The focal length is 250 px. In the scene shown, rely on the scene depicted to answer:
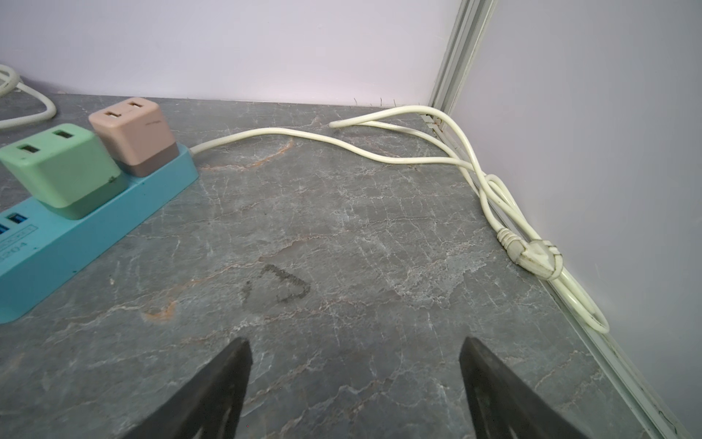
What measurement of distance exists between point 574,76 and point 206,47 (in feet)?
1.486

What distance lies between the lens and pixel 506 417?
0.064 m

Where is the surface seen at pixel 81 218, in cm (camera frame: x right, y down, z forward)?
(-18.7, 0.5, 16.9)

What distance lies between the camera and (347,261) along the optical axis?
0.701 ft

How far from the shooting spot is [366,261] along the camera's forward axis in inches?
8.52

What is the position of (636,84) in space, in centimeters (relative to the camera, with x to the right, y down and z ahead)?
(23.3, -9.8, 20.4)

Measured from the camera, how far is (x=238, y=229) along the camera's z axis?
221 millimetres

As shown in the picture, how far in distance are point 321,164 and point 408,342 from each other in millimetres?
201

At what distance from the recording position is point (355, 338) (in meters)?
0.173

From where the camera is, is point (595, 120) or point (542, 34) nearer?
point (595, 120)

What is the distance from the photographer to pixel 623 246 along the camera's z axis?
203 mm

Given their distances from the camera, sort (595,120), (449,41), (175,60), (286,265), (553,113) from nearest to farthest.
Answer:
(286,265), (595,120), (553,113), (175,60), (449,41)

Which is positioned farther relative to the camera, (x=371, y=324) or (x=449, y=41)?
(x=449, y=41)

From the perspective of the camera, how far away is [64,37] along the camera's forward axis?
0.314m

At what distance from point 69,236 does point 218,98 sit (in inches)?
11.60

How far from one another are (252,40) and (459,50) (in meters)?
0.317

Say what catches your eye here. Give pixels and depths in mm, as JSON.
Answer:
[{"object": "blue plastic power strip", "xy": [95, 235], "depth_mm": 178}]

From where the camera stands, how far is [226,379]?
3.33 inches
